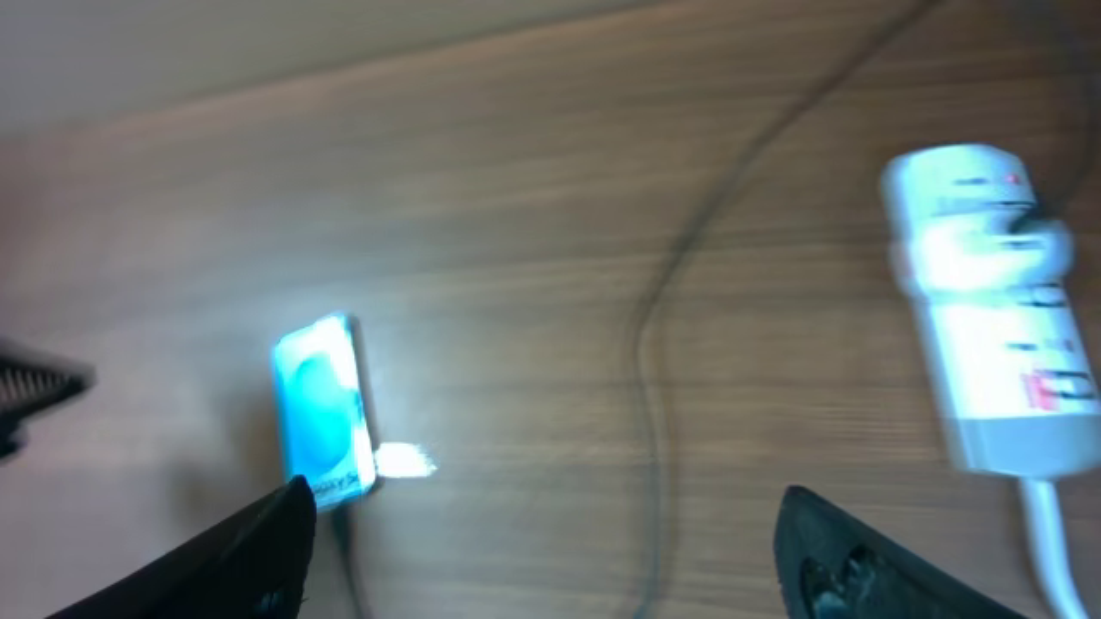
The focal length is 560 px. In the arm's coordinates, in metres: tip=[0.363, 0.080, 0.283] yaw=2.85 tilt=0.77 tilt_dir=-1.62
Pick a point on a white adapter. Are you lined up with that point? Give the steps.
White adapter: pixel (981, 274)
Spot straight below the gripper: (644, 495)
Error right in the image ≈ 0.195 m
Error up in the image ≈ 0.120 m
Image right, in the arm's axes = (cos(yaw), sin(yaw)) = (cos(2.85), sin(2.85)) = (-0.958, 0.287)
Image up, in the arm's axes = (-sin(yaw), cos(yaw)) = (-0.287, -0.958)
Move = error right × image right + error up × image up = 0.195 × (-0.958, 0.287) + 0.120 × (-0.287, -0.958) = (-0.221, -0.059) m
Goal = tip + move = (0.363, 0.080) + (-0.221, -0.059) = (0.142, 0.021) m
Length of the move = √((-0.221)² + (-0.059)²) = 0.229 m
Lined up (within 0.02 m)? 0.229 ≥ 0.02, so no
